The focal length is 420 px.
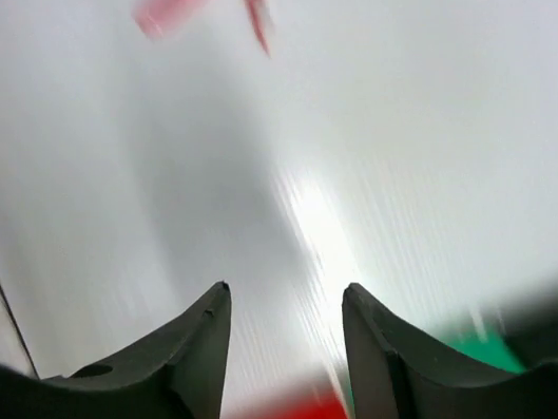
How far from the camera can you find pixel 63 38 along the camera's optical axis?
32.1cm

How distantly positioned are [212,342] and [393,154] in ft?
0.830

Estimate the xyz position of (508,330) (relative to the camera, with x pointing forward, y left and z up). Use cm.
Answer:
(32.9, -19.0, -10.0)

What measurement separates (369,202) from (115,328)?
0.223 meters

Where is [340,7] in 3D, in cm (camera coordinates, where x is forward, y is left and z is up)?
(32.4, -4.7, 15.5)

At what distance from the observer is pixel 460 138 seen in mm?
327

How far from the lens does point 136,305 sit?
0.323m

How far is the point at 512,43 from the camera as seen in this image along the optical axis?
32.7 centimetres

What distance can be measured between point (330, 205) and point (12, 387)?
296 millimetres

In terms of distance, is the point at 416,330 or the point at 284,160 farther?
the point at 284,160

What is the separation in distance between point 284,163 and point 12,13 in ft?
0.753

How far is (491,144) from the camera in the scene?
0.327 m

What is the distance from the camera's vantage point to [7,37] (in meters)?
0.320

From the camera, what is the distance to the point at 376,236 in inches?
12.85

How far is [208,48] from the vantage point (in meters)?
0.323

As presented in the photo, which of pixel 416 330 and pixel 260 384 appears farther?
pixel 260 384

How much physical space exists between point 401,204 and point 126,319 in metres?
0.234

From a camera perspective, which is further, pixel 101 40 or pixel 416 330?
pixel 101 40

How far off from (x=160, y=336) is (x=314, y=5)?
299mm

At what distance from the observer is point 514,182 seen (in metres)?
0.328

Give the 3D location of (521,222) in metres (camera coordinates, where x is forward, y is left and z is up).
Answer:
(0.328, -0.197, -0.010)
